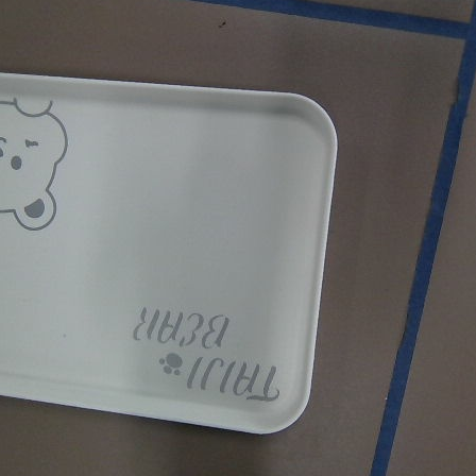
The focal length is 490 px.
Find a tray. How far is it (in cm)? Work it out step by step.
Pixel: (111, 241)
Endpoints: (96, 408), (119, 82)
Size in pixels = √((119 - 96)² + (408 - 82)²) = 327 px
Physical size ≈ 22.4 cm
Depth = focal length · physical size / size in pixels = 490 · 22.4 / 327 = 33.6 cm
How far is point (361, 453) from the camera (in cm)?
33.1
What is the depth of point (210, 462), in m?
0.343
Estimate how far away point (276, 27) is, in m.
0.320
